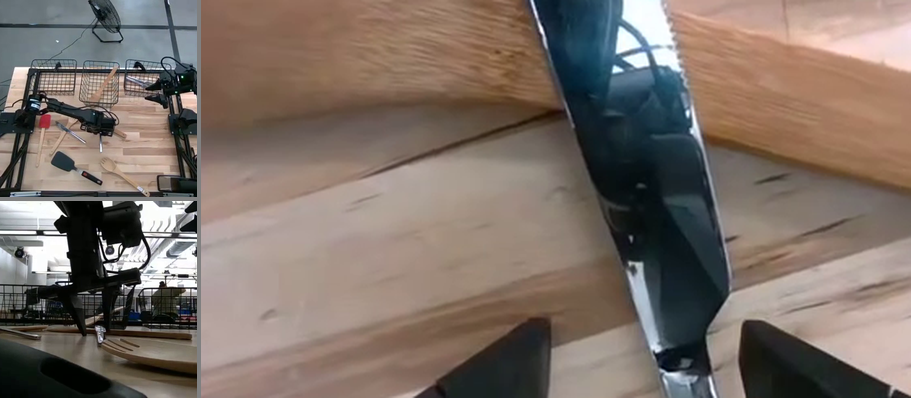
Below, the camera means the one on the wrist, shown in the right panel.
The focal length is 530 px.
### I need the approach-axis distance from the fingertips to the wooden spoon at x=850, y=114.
6 mm

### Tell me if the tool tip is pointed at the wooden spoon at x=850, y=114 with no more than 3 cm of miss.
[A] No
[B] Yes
[A] No

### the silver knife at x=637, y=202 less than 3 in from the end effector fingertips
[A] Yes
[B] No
[A] Yes

